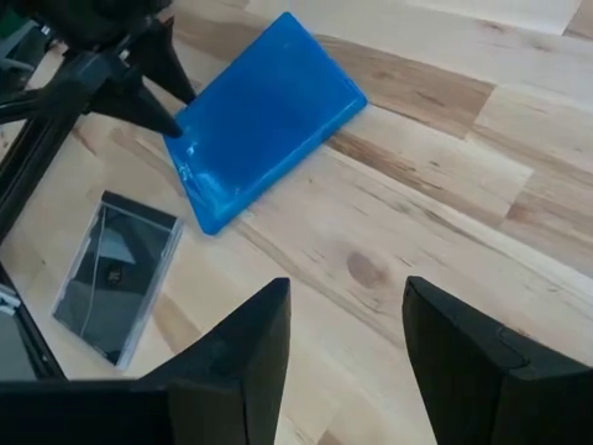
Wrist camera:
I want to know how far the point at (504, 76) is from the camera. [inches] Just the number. 10.3
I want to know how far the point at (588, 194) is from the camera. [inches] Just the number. 8.6
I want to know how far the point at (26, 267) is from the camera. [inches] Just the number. 18.9
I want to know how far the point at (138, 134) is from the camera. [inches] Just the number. 17.6
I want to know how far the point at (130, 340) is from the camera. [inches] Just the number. 14.0
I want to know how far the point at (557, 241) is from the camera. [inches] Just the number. 8.7
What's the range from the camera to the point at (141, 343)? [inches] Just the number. 14.0
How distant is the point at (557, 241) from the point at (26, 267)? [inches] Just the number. 21.2
